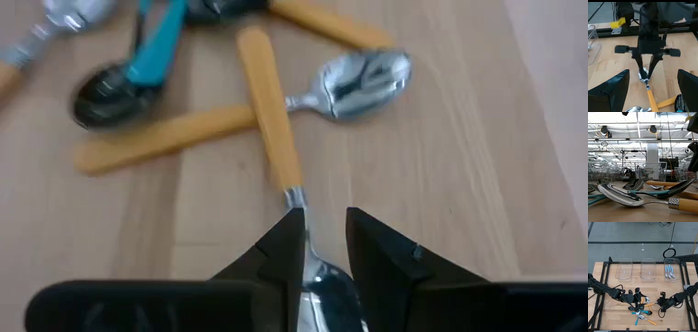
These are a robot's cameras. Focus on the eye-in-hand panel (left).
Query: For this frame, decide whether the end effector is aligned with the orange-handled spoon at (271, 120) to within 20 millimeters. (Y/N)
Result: N
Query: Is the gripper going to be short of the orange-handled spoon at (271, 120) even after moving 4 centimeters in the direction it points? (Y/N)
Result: Y
